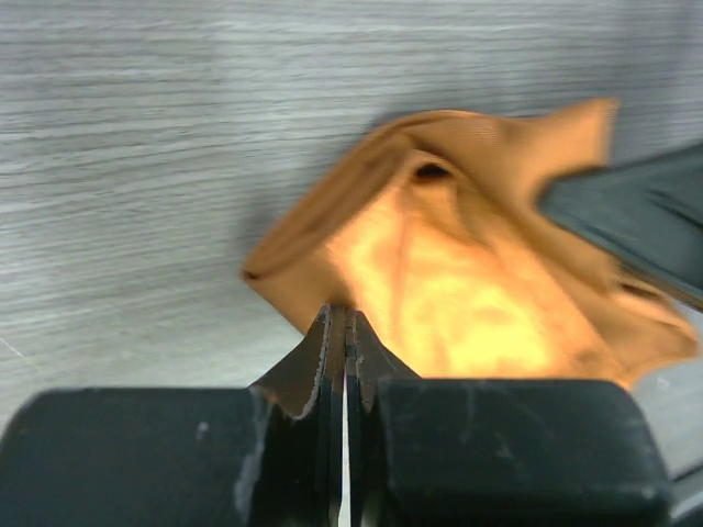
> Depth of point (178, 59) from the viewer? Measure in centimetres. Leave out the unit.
13.9
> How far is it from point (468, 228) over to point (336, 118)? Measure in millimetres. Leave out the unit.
69
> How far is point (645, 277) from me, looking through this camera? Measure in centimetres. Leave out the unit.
15.3
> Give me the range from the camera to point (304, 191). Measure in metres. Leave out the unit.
0.167
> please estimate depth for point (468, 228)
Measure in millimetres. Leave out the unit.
177
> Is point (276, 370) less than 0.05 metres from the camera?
no
